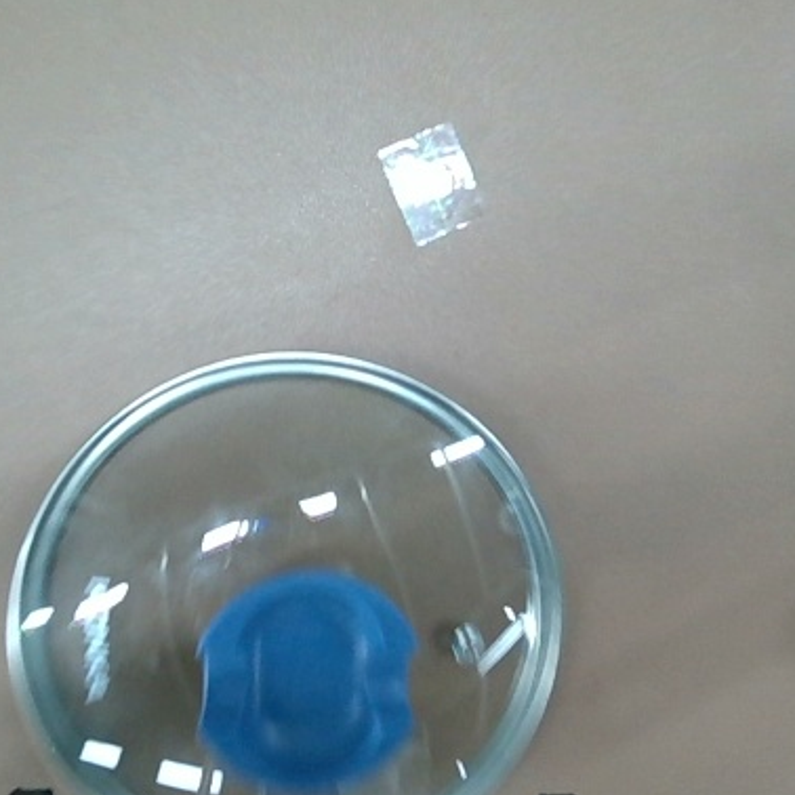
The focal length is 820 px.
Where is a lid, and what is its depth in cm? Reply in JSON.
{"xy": [287, 646], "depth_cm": 20.9}
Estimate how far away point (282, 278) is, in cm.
24.4
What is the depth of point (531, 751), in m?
0.276
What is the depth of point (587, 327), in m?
0.257
